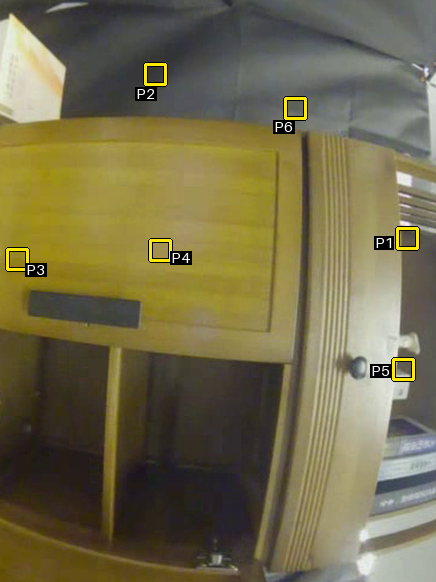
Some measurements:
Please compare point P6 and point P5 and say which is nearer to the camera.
point P5

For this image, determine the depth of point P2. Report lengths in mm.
900

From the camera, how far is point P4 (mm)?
445

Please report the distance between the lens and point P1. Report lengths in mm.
845

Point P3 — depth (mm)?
437

